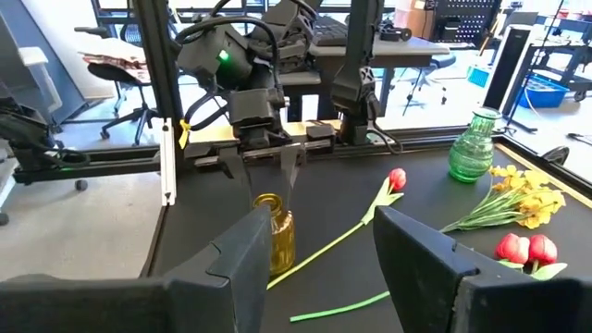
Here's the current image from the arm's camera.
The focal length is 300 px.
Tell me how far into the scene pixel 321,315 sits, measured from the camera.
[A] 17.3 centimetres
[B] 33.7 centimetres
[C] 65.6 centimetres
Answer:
[B]
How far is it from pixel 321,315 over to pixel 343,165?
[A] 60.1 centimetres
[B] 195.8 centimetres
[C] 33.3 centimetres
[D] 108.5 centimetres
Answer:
[C]
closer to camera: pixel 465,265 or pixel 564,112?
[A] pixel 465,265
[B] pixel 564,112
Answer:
[A]
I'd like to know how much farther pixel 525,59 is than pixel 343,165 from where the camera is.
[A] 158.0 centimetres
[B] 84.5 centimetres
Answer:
[A]
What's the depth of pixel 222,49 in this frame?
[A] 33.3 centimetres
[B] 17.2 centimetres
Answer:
[A]
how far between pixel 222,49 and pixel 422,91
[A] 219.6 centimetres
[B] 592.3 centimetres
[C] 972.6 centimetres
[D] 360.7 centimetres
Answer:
[D]
